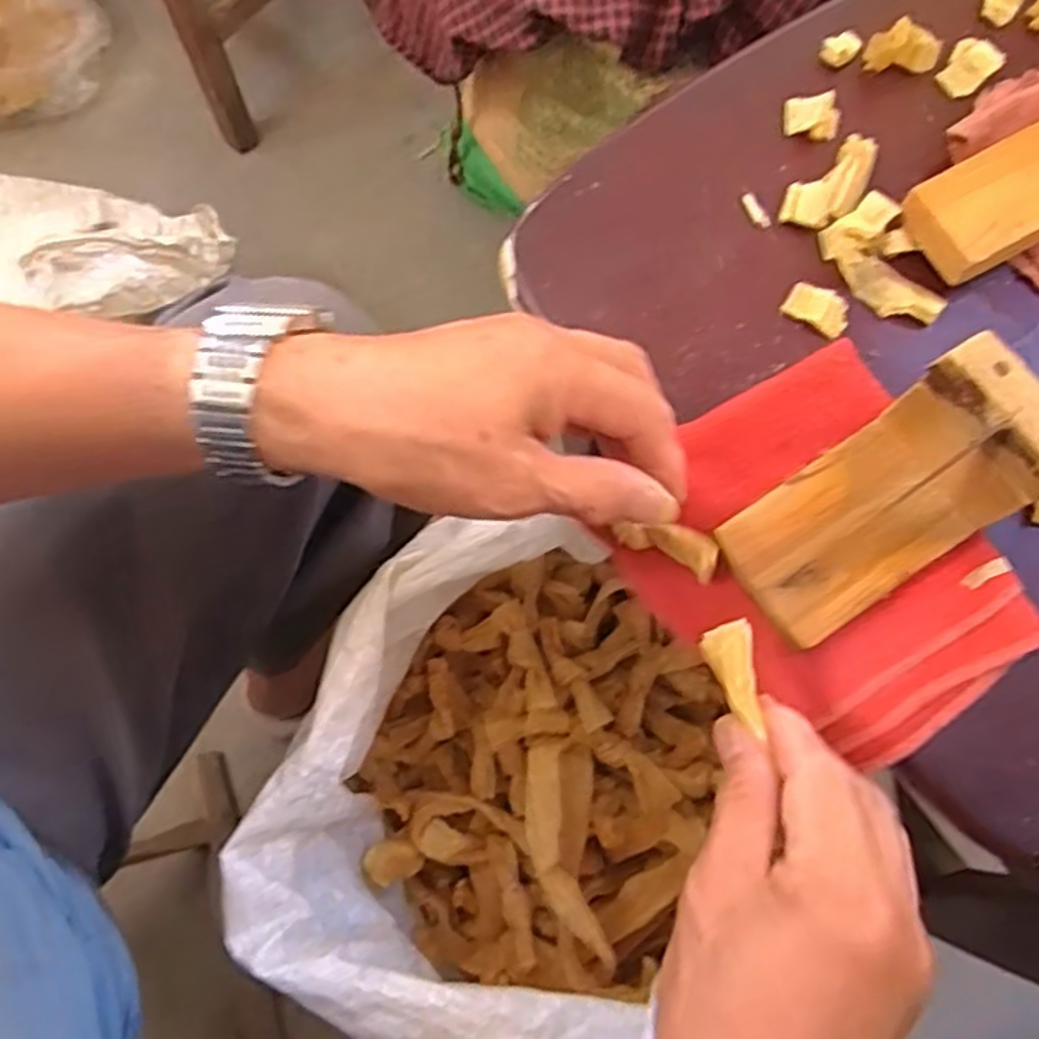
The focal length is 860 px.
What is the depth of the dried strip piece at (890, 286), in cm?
39.4
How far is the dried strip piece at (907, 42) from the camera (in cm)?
42.0
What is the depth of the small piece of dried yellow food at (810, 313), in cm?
39.3
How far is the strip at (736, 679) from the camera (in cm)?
30.3
